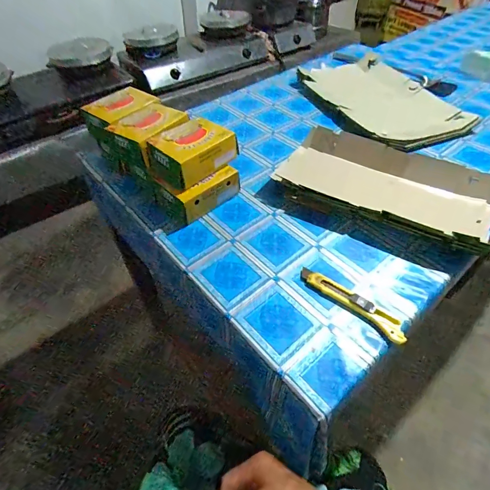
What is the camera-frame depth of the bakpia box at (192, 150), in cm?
57.2
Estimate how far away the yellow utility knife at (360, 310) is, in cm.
45.6
